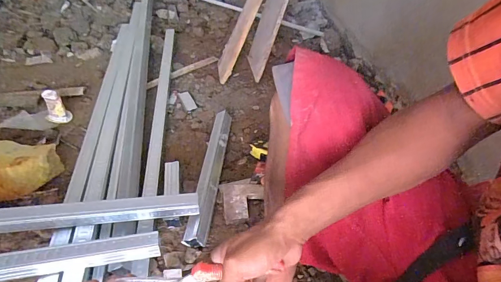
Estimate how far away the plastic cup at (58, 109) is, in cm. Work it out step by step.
Edges: (43, 91), (65, 123)
True size ≈ 12.3 cm
Apparent size = sqrt((65 - 43)^2 + (123 - 91)^2) = 39 px
Focal length ≈ 320 px
Distance = focal length * true size / apparent size = 320 * 12.3 / 39 = 100.9 cm
